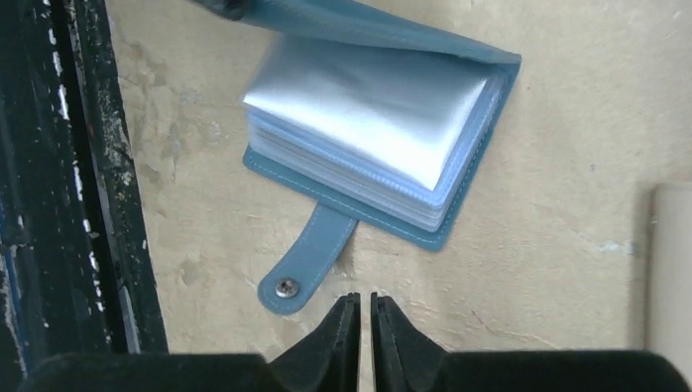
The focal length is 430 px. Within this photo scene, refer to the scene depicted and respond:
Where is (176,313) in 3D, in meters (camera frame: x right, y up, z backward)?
(-0.093, -0.065, -0.240)

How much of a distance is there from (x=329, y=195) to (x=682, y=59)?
0.151 meters

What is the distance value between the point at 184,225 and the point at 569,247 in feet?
0.623

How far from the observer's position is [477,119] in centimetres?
16.0

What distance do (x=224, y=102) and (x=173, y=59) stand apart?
0.038 meters

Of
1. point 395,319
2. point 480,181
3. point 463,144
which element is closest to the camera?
point 395,319

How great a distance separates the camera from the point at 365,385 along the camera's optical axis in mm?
208

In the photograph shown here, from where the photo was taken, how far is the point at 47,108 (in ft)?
0.833

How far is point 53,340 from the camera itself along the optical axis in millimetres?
264

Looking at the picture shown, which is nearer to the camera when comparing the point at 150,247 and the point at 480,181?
the point at 480,181

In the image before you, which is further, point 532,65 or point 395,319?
point 532,65

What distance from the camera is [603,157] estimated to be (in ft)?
0.556

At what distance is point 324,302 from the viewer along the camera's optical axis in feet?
0.695

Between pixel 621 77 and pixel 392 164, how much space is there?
0.100m

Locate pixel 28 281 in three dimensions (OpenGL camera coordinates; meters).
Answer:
(-0.190, -0.051, -0.265)

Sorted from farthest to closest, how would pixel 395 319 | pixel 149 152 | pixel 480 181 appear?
pixel 149 152 → pixel 480 181 → pixel 395 319

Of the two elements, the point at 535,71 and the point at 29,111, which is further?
the point at 29,111

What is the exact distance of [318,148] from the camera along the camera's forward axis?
171 mm

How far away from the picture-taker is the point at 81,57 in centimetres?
25.8

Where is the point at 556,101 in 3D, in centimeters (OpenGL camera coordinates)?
(8.8, 3.9, -17.4)

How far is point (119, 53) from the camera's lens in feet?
0.789

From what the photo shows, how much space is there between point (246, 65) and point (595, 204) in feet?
0.567

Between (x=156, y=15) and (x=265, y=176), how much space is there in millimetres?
106
